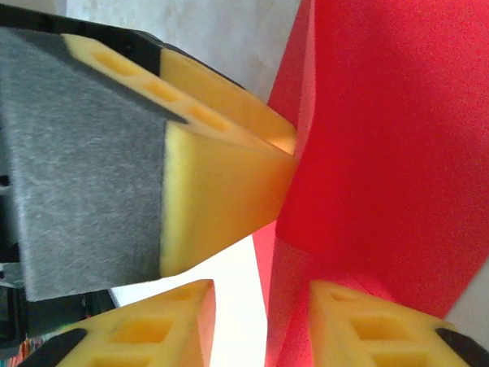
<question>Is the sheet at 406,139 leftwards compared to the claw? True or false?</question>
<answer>False.</answer>
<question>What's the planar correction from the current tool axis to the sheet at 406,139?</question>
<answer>4.2 centimetres right; 4.1 centimetres up.</answer>
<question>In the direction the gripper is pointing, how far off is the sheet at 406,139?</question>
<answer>Around 2.0 centimetres.</answer>
